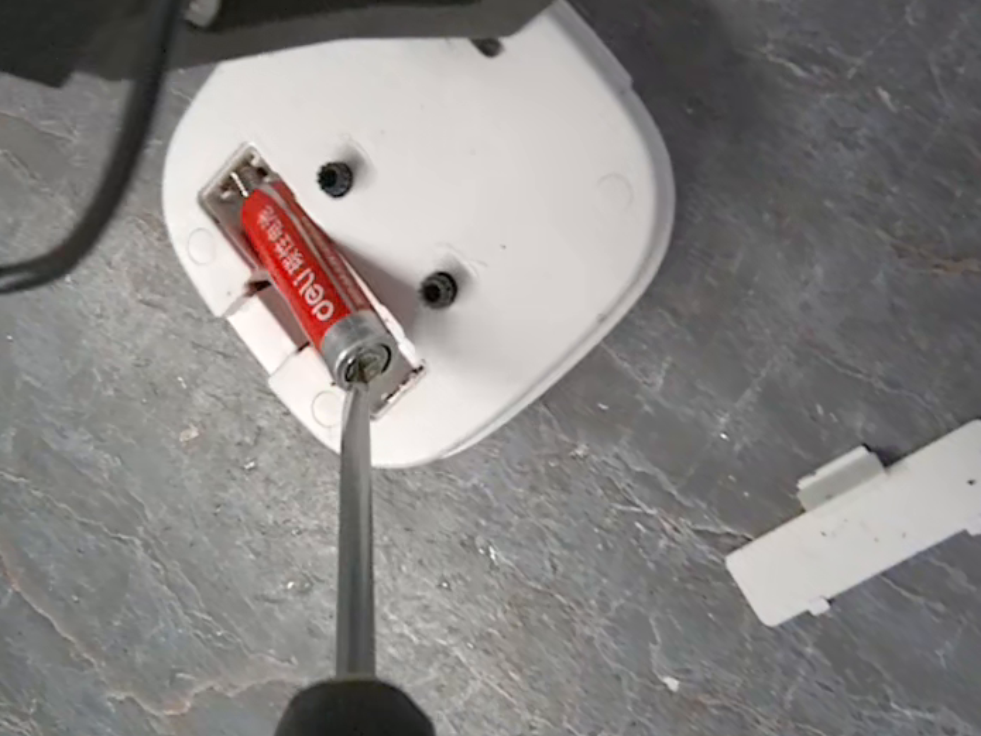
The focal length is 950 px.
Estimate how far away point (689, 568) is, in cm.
21.1
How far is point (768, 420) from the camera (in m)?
0.203
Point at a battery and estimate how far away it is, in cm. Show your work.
Location: (290, 245)
Edge pixels: (249, 179), (377, 377)
Size in pixels = sqrt((377 - 249)^2 + (377 - 179)^2) = 236 px
Actual size ≈ 4.7 cm
Depth = focal length * actual size / size in pixels = 950 * 4.7 / 236 = 18.9 cm
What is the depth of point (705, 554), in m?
0.210
